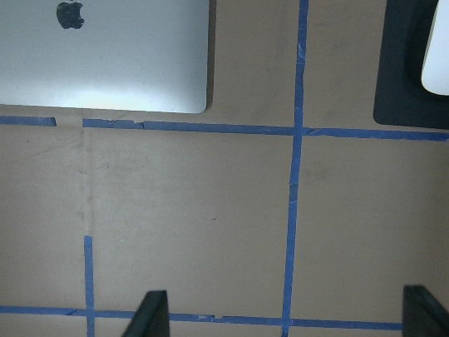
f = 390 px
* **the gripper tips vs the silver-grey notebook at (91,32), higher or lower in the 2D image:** Lower
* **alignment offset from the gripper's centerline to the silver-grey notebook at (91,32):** Left 19.3 centimetres, then up 16.5 centimetres
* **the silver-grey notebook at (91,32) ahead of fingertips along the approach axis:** 28.6 centimetres
